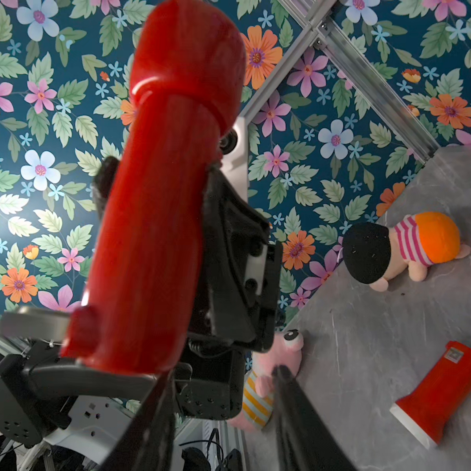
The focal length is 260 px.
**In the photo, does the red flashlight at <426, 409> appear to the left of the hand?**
no

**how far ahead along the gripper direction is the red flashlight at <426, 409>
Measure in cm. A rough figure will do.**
about 12 centimetres

